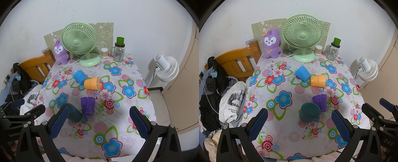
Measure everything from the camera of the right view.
Before the grasp: does the orange cup at column 317, row 80 fit within a 200 mm grip aperture? Write 1 for yes and 0 for no.

1

Distance between the green desk fan at column 303, row 37 and the purple cup at column 320, row 102 please

~320 mm

Of the two, the purple cup at column 320, row 102 and the blue cup at column 303, row 73, which one is farther back?

The blue cup

Give me the depth of the cotton-swab tub at column 318, row 49.

~537 mm

